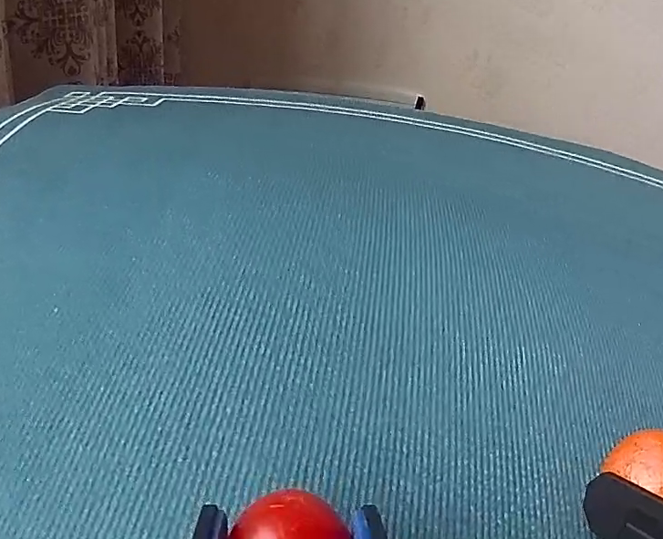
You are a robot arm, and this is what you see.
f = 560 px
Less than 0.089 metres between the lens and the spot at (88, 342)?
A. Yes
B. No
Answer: B. No
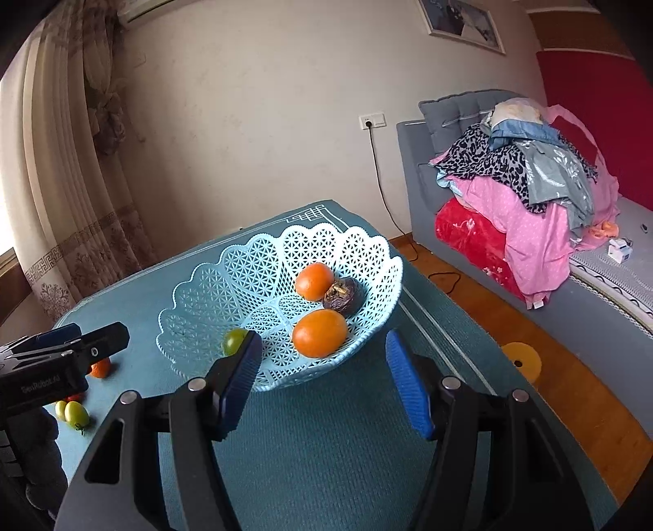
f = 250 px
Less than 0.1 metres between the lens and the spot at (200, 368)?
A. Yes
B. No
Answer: B. No
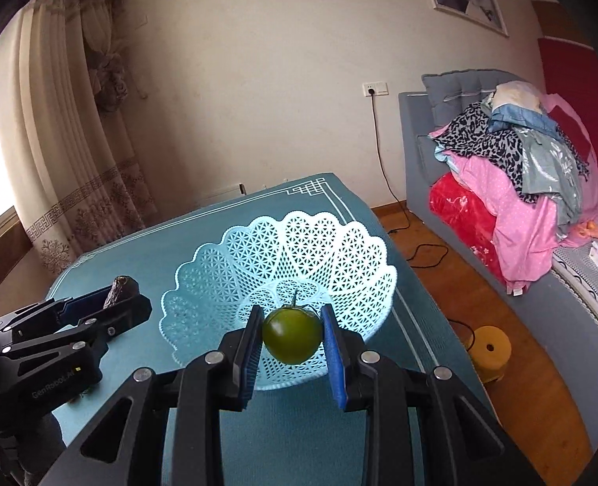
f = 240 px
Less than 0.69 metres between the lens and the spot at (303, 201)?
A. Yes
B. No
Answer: A. Yes
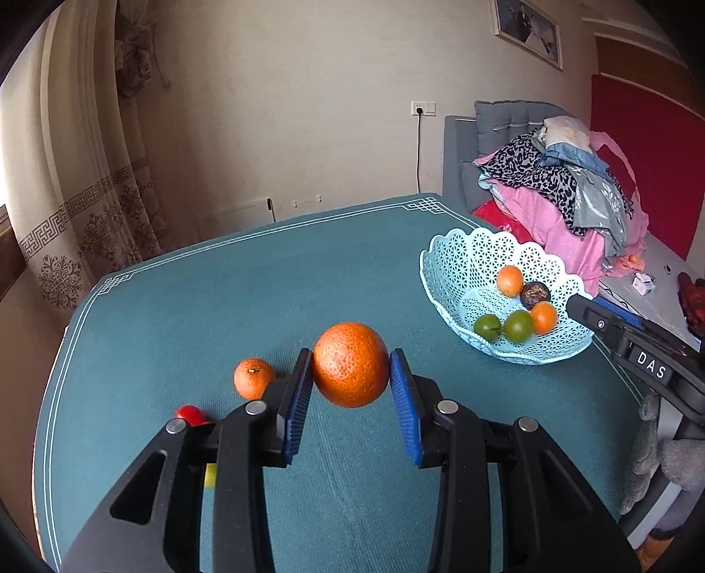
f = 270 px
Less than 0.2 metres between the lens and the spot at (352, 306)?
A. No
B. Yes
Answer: A. No
